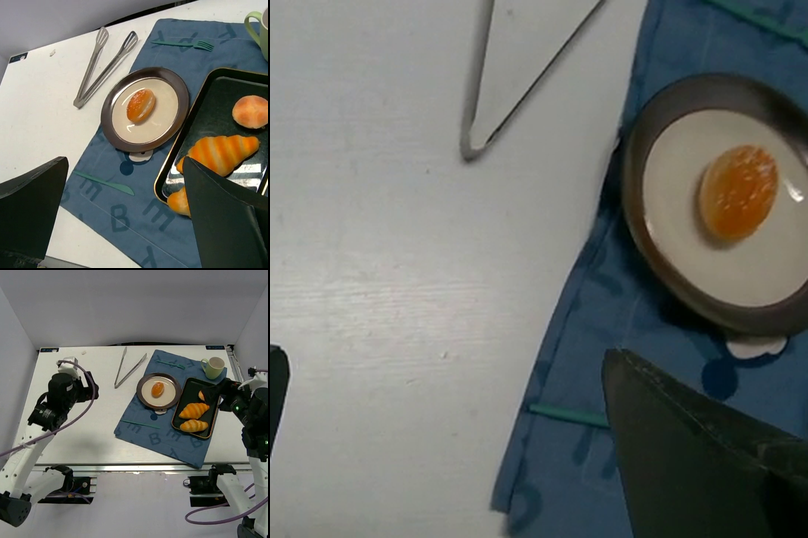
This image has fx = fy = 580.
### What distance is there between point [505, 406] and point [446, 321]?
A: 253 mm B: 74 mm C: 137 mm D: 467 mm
B: 74 mm

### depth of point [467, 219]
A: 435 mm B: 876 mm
A: 435 mm

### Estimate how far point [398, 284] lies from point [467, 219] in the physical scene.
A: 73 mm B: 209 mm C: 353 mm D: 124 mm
A: 73 mm

